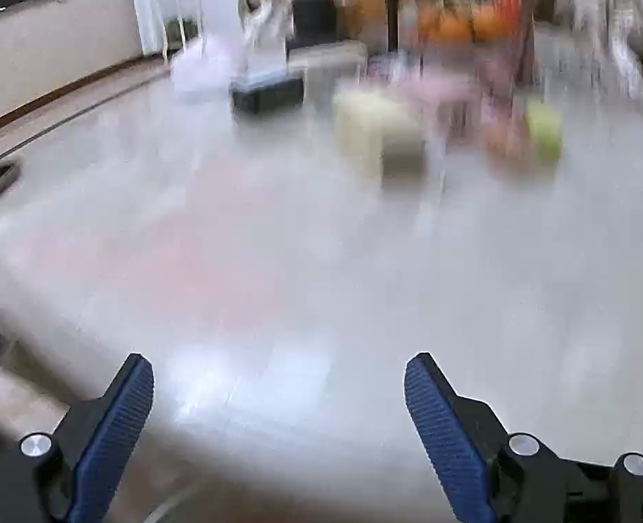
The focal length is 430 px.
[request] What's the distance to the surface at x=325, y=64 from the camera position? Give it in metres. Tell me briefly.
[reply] Roughly 0.493 metres.
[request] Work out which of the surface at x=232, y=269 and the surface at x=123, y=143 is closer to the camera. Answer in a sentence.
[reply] It looks like the surface at x=232, y=269 is nearer.
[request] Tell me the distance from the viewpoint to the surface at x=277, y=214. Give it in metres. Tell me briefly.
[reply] 0.301 metres from the camera.
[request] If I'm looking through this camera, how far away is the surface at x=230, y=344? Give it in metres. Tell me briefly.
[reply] About 0.208 metres from the camera.
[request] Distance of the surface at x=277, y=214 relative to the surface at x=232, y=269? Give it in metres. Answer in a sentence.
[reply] I get 0.064 metres.
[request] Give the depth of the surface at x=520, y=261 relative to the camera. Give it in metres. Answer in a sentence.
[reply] The camera is 0.251 metres from the surface at x=520, y=261.
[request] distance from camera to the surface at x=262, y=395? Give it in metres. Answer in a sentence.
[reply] Its depth is about 0.184 metres.
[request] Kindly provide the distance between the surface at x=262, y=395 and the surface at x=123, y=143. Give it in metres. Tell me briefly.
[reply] Roughly 0.380 metres in a straight line.
